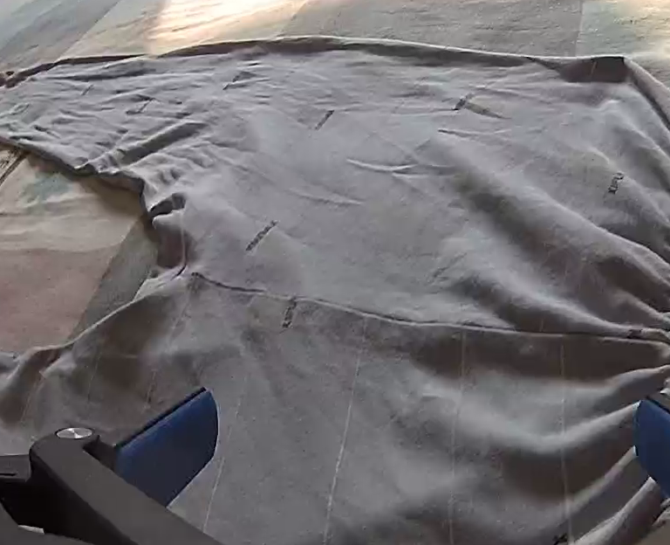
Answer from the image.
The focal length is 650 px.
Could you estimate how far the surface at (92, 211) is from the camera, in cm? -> 40.9 cm
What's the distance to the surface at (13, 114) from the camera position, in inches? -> 23.6 in
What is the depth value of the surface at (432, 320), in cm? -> 24.4 cm
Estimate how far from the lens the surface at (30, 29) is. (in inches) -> 34.4 in
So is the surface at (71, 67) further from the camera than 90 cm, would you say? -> no
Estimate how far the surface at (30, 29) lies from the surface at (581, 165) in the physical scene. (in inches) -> 35.4 in
